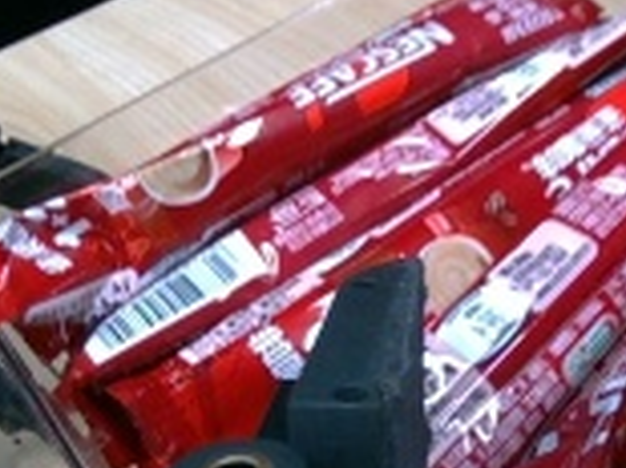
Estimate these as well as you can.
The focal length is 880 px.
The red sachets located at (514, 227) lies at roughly 0.14 m from the camera.
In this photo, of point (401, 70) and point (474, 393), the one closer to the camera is point (474, 393).
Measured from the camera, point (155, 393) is 0.13 m away.
